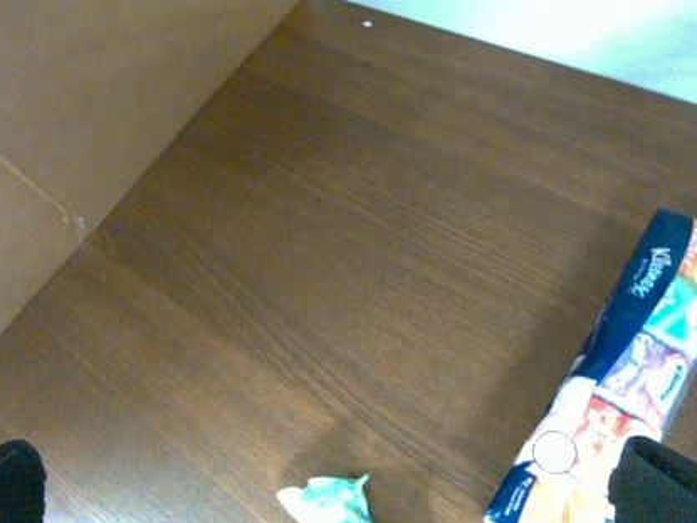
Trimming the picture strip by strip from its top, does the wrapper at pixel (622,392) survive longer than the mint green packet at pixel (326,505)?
No
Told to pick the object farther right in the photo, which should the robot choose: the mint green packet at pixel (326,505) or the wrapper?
The wrapper
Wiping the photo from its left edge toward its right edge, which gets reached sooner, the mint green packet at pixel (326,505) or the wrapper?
The mint green packet
